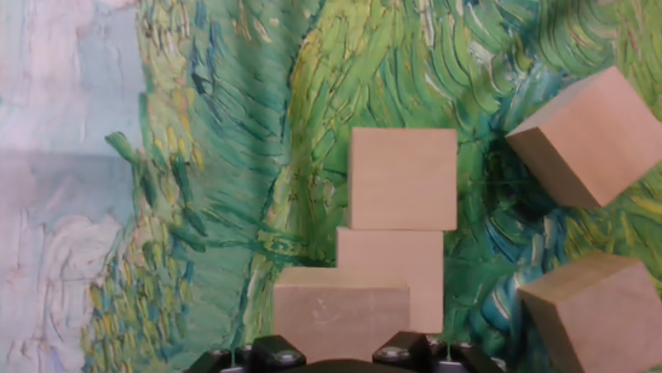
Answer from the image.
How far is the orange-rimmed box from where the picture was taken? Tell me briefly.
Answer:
I can't see the orange-rimmed box here.
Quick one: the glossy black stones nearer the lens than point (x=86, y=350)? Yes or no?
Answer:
I can't spot any glossy black stones.
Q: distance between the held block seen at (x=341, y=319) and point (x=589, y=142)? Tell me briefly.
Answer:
18.6 centimetres or so.
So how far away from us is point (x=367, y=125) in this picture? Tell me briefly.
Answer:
36.7 centimetres from the camera.
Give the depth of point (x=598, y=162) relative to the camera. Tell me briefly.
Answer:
It's 31.1 centimetres away.
